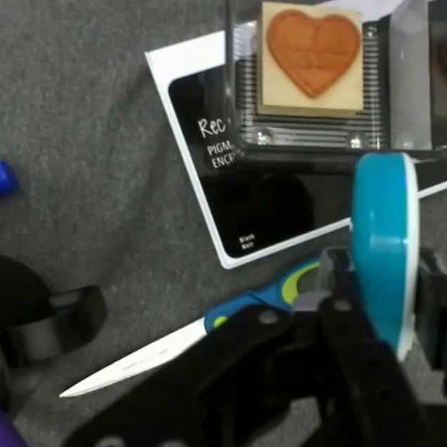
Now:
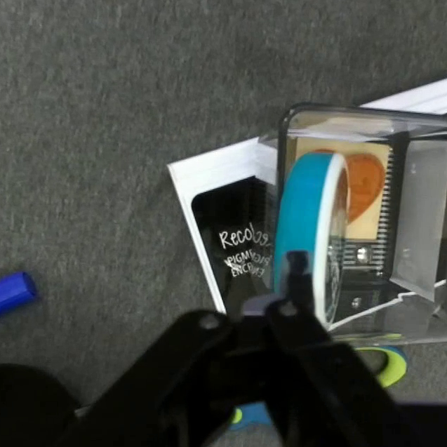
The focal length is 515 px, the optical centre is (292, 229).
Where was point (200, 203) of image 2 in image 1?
[177, 86]
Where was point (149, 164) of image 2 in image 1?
[129, 58]
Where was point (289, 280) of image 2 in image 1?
on the gripper
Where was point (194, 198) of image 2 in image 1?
[171, 82]
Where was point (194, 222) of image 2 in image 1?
[173, 111]
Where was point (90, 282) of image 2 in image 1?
[71, 178]
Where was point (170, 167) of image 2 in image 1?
[149, 55]
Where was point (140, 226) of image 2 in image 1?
[121, 121]
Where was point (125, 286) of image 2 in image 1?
[106, 184]
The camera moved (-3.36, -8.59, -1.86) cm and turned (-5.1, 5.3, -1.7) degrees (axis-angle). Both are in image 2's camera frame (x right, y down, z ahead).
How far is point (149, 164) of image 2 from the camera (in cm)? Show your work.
In image 1: (129, 58)
Lens distortion: small
Corrected for the turn = (129, 58) rotated by (5.1, -5.3, 1.7) degrees = (74, -8)
Parallax in y = -8 - 164 = -172 px
Pixels from centre = -8 - 229 = -237 px
Depth = (focal length · move down - pixels from centre · move ahead) / parallax = (515 · (-8.59) - (-237) · (-1.86)) / (-172) = (-4423.85 - 440.82) / (-172) = -4864.67 / (-172) = 28.3 cm
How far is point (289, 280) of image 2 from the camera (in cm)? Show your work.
In image 1: it moves with the camera, so can't triangulate
Depth ≈ 14.5 cm
